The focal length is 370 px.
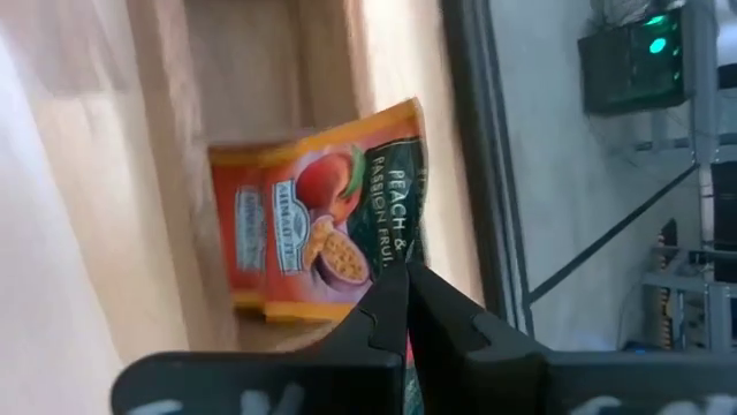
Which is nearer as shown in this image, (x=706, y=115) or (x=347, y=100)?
(x=347, y=100)

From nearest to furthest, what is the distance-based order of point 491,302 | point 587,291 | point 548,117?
point 491,302, point 548,117, point 587,291

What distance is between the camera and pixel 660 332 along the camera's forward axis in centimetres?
283.8

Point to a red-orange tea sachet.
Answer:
(325, 216)

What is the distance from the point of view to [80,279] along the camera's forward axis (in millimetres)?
137

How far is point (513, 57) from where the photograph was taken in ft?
5.84

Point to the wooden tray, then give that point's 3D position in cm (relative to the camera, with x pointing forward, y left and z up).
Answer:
(174, 151), at (12.0, 6.3, 1.9)

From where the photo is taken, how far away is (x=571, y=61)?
2.14m

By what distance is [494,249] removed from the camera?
0.28 metres

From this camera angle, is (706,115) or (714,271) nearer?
(706,115)

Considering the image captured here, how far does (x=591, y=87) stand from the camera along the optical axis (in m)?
2.20

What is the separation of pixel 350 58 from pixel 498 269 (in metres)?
0.20

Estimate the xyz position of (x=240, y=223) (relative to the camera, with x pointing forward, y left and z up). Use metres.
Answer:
(0.138, 0.048, -0.005)

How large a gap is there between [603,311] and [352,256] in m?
2.96

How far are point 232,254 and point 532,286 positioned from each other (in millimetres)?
2041

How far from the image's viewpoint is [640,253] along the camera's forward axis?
290.1 cm

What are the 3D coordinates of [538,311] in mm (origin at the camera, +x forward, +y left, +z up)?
(1986, -900, -545)

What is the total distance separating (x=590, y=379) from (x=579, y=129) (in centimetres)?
254.5

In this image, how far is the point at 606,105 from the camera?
2.19m
